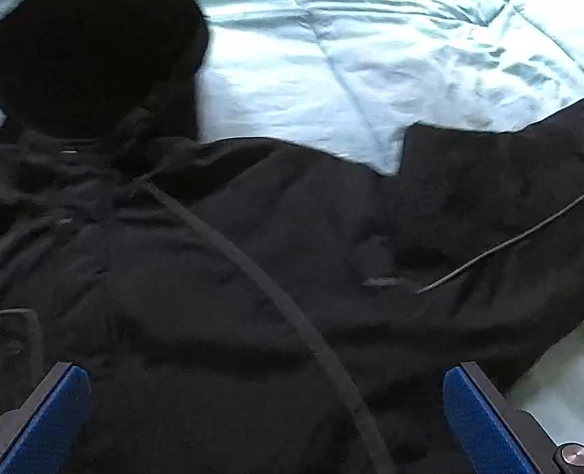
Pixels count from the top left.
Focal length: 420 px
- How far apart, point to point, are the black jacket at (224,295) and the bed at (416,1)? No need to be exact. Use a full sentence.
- Going straight from the black jacket at (224,295) to the bed at (416,1) covers 547 millimetres.
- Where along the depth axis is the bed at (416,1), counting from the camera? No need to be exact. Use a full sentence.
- From the look of it, the bed at (416,1) is 568 millimetres from the camera.
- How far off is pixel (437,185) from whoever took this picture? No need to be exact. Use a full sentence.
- The distance between the lens and pixel (437,185) is 345 millimetres.
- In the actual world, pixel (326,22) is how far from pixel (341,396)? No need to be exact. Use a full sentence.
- From pixel (326,22) to pixel (341,396) it is 475 millimetres.
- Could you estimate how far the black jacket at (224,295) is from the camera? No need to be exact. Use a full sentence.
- From where the picture was taken, the black jacket at (224,295) is about 298 millimetres away.
